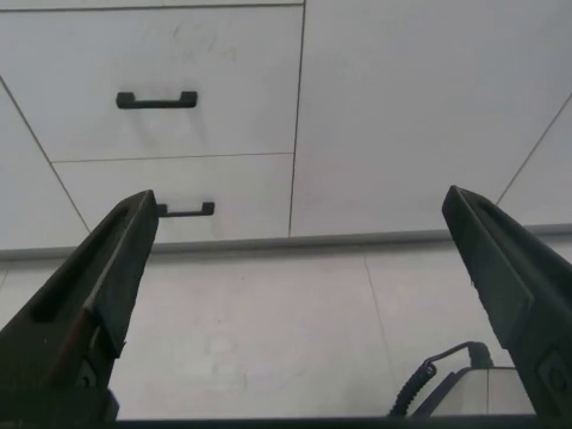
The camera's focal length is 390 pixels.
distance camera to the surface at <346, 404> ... 68.5 centimeters
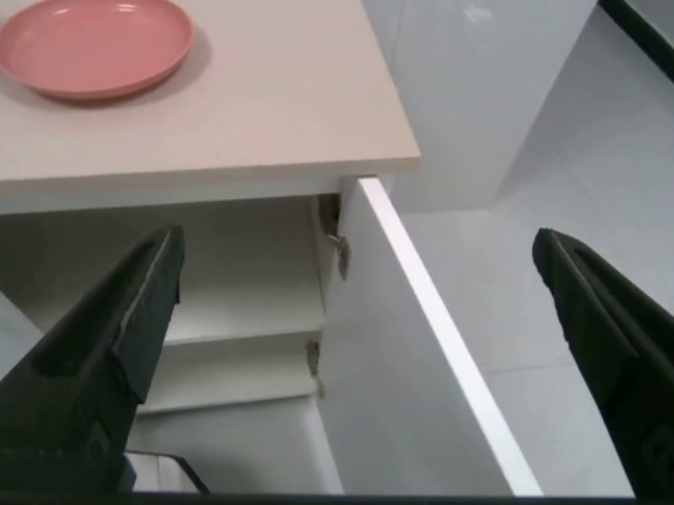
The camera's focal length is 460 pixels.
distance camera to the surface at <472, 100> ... 111.5 centimeters
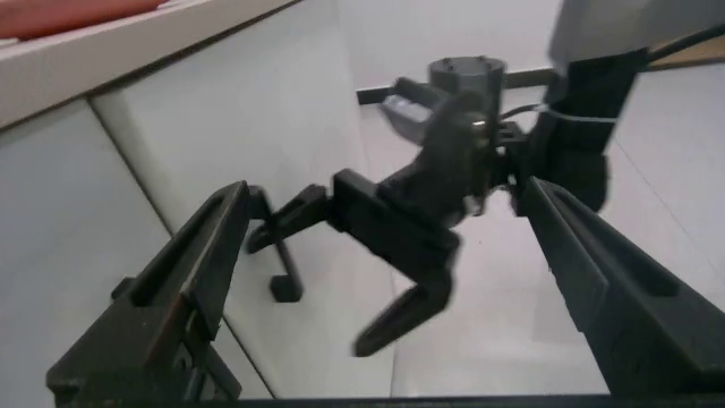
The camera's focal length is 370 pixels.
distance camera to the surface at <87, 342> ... 7.1 centimeters
